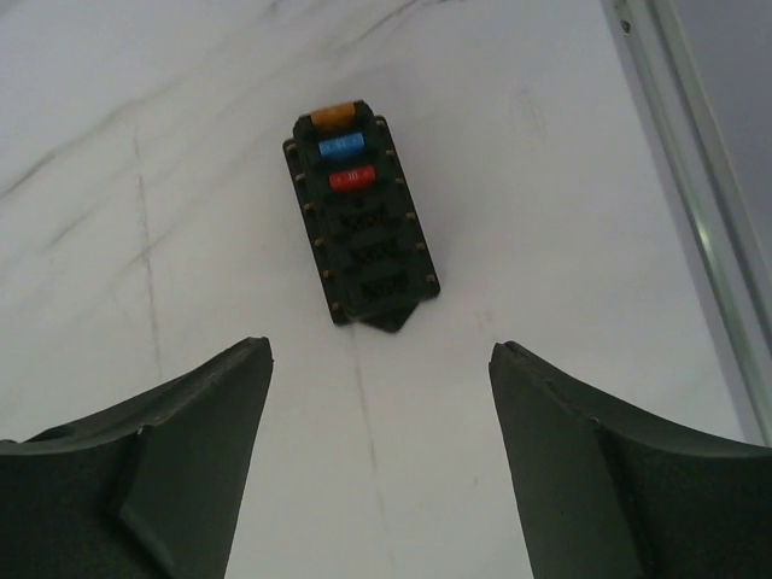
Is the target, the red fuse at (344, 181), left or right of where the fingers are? left
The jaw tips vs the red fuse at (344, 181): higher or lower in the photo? lower
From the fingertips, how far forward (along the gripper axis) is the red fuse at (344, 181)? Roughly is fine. 3 inches
